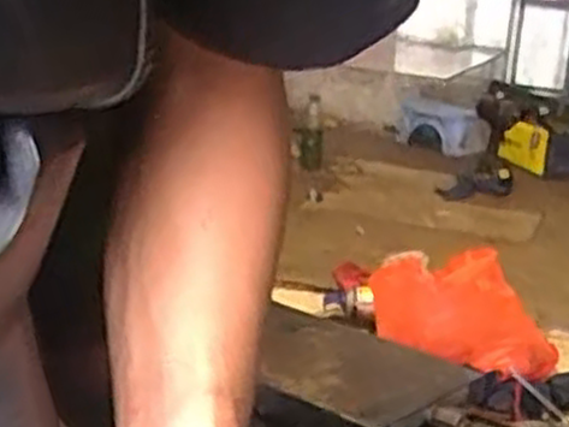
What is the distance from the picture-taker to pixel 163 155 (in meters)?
0.386

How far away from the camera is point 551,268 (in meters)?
2.084

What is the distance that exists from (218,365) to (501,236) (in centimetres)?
211.4

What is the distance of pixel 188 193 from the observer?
376 mm

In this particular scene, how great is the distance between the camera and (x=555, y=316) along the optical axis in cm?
181.3

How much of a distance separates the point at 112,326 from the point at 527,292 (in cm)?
163.0

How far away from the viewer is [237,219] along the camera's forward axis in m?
0.374

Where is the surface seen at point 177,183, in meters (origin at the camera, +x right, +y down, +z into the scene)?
(-0.041, -0.011, 0.379)

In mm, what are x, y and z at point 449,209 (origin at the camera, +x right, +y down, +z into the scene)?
(475, -10, 2635)

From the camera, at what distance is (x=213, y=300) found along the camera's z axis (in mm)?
371

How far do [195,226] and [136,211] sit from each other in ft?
0.095

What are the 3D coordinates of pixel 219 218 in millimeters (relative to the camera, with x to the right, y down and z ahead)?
(-24, 3, 374)

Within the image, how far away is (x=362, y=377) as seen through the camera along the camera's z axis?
117.4 cm

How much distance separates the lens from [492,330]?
145.4 cm

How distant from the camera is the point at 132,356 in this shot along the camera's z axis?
0.379m

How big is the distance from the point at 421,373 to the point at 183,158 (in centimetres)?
83.8
